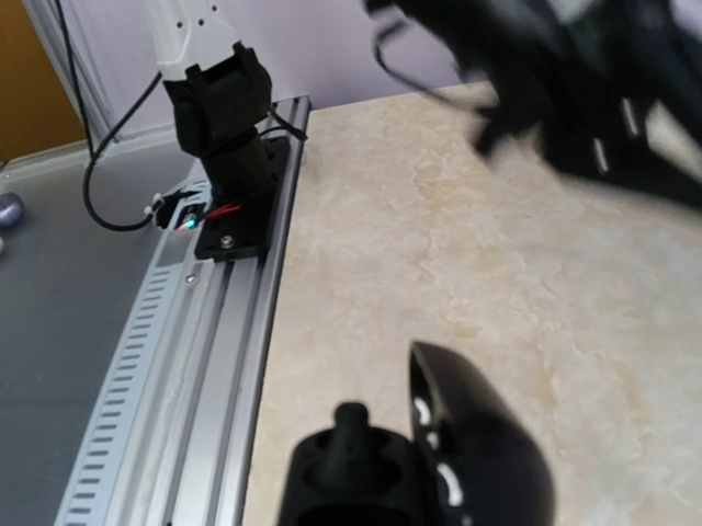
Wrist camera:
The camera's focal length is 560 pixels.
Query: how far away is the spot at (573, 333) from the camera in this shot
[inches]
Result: 13.9in
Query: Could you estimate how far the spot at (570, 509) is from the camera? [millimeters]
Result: 269mm
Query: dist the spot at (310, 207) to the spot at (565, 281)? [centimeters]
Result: 24.5cm
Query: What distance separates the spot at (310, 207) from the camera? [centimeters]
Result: 52.6cm
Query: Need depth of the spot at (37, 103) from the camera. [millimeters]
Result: 1264mm
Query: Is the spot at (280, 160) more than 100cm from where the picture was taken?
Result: no
